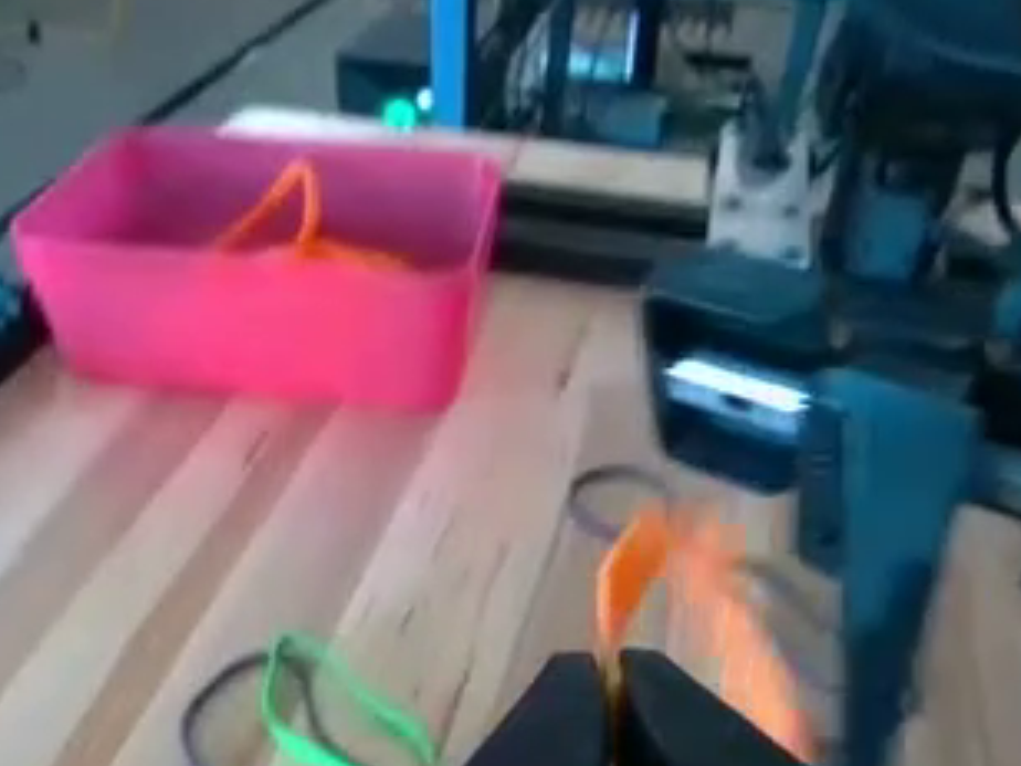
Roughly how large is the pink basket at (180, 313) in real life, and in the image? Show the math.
Real span ~ 18.1 cm
Edge pixels: (13, 243), (482, 285)
Apparent span = sqrt((482 - 13)**2 + (285 - 243)**2) = 471 px
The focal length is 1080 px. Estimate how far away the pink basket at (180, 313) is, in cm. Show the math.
Distance from the camera = focal length * real span / apparent span = 1080 * 18.1 / 471 = 41.5 cm
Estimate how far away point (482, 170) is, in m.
0.490
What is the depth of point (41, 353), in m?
0.469
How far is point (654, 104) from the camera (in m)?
2.337
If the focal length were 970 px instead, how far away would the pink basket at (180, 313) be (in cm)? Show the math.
Distance from the camera = focal length * real span / apparent span = 970 * 18.1 / 471 = 37.3 cm
